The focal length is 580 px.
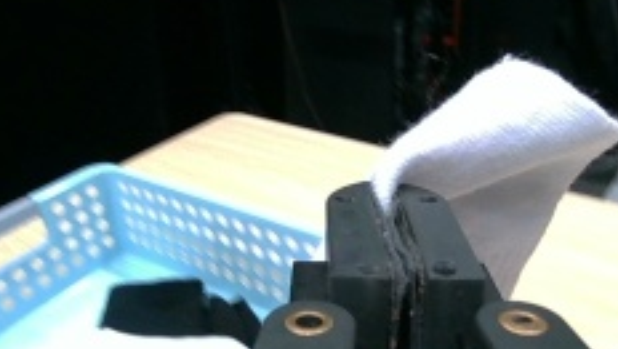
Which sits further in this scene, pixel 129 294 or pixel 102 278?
pixel 102 278

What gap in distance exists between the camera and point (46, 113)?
1.30 metres

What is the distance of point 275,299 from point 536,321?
0.35 m

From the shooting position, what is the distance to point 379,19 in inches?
59.13

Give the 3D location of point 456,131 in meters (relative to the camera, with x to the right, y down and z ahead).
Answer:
(0.031, -0.009, 0.119)

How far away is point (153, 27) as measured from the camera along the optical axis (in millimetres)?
1484

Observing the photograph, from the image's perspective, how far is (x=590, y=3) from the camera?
1739 mm

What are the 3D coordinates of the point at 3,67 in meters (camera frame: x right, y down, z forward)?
(-0.620, -0.216, 1.203)

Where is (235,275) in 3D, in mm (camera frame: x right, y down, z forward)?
(-53, 74, 423)

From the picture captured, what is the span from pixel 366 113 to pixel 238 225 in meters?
1.29

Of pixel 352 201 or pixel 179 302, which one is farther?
pixel 179 302

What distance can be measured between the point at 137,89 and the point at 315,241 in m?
1.25

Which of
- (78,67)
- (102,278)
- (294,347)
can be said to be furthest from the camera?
(78,67)

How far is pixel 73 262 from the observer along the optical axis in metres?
0.45

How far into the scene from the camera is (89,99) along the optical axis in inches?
54.72

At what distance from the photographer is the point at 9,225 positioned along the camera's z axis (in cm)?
41.1

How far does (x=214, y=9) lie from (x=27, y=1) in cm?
44.5

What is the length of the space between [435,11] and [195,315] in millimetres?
1833

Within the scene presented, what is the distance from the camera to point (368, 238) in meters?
0.09

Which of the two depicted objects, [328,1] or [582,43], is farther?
[582,43]

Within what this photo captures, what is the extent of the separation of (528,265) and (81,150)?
3.943 feet

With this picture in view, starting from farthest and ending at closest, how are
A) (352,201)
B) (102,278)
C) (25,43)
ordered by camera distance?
(25,43)
(102,278)
(352,201)

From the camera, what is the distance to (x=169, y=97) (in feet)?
5.21
